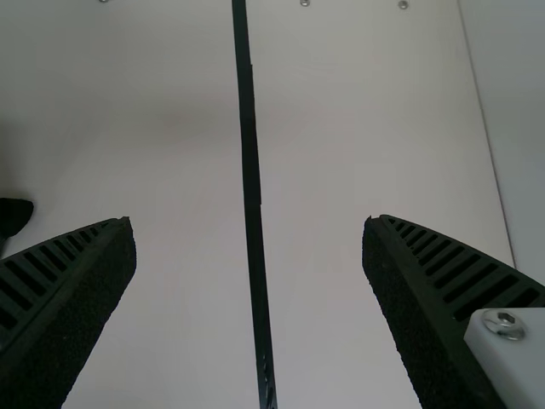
farther of the spot at pixel [233, 346] and the spot at pixel [461, 220]	the spot at pixel [461, 220]
camera depth of the spot at pixel [502, 289]	8 cm
range the spot at pixel [409, 77] to the spot at pixel [233, 346]	40 cm
